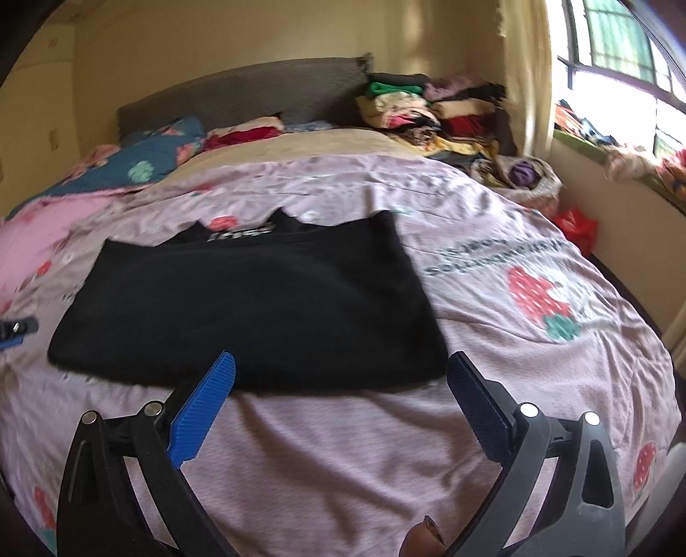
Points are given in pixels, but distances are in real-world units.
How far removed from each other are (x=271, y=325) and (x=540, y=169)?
1.57 meters

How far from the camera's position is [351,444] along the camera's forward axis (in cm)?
13.3

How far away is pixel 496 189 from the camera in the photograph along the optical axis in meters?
1.12

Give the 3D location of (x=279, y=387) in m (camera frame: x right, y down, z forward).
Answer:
(-0.040, 0.070, 0.159)

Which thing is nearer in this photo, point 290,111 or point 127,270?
point 127,270

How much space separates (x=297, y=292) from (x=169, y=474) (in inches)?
7.26

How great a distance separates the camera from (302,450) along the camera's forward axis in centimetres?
12.5

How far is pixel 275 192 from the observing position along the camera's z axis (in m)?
0.51

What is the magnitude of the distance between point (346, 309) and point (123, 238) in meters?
0.48

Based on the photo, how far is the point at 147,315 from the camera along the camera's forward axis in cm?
20.1

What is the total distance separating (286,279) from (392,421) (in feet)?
0.49

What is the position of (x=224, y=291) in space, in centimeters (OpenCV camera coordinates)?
(-10.8, 1.0, 22.9)

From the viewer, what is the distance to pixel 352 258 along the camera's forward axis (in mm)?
262

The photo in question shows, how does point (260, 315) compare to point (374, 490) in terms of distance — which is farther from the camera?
point (260, 315)

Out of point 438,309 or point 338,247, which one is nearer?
point 438,309

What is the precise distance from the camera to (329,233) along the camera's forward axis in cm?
31.0

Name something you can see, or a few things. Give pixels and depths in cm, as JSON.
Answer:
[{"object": "headboard", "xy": [240, 90], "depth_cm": 147.8}]

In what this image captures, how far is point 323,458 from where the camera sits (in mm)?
121
